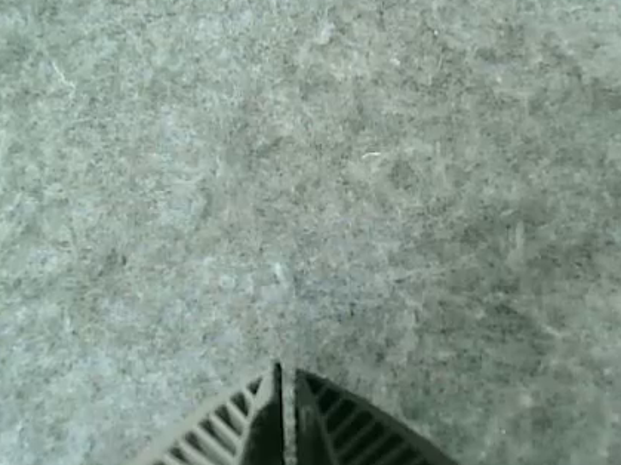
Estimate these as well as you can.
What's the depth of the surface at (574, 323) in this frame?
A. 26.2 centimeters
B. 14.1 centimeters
B

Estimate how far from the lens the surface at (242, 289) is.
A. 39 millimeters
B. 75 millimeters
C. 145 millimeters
C

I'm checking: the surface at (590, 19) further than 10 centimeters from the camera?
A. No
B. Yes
B

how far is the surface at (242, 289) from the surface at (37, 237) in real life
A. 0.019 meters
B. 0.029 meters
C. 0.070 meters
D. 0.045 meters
D

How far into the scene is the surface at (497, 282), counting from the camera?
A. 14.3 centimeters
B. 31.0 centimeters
A

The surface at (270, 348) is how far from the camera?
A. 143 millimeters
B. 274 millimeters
A

